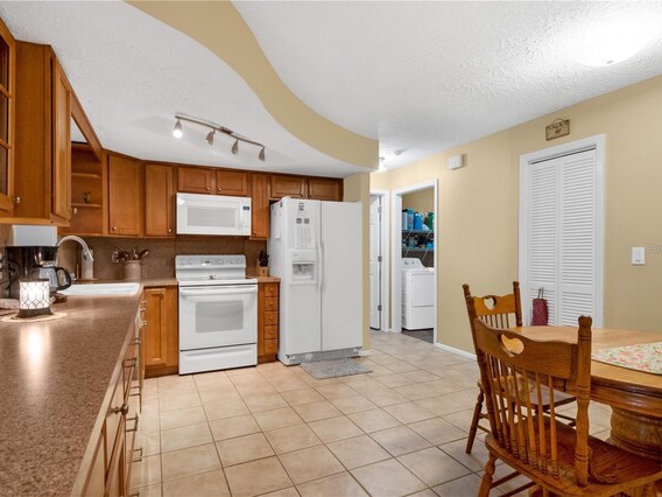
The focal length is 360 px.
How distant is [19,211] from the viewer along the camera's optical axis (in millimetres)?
1582

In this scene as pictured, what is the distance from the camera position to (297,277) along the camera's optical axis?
382 cm

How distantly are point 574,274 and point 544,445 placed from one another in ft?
7.88

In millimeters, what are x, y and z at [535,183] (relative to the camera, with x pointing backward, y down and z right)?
(-3481, -612, 1930)

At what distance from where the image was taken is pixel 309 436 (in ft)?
7.62

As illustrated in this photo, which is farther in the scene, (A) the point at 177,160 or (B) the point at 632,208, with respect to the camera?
(A) the point at 177,160

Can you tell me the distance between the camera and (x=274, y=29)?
202cm

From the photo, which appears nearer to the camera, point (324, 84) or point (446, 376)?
point (324, 84)

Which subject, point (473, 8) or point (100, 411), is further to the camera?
point (473, 8)

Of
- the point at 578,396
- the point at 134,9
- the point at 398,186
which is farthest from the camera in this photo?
the point at 398,186

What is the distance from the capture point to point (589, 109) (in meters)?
3.05

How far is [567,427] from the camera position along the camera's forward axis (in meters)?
1.56

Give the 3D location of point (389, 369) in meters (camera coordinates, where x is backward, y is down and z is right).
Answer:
(-3.69, 1.23, 0.59)

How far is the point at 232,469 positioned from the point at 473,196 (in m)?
3.48

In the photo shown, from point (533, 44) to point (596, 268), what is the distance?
1.82 meters

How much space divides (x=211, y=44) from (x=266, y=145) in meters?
1.52

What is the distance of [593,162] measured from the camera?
9.93 ft

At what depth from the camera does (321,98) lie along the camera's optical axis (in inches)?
116

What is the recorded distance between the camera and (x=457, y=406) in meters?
2.81

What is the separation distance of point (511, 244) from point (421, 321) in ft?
6.96

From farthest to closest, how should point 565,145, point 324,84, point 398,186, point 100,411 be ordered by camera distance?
point 398,186, point 565,145, point 324,84, point 100,411

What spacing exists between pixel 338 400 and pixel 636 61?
3183mm

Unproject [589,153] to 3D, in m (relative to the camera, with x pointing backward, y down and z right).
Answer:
(-3.07, -0.79, 2.14)
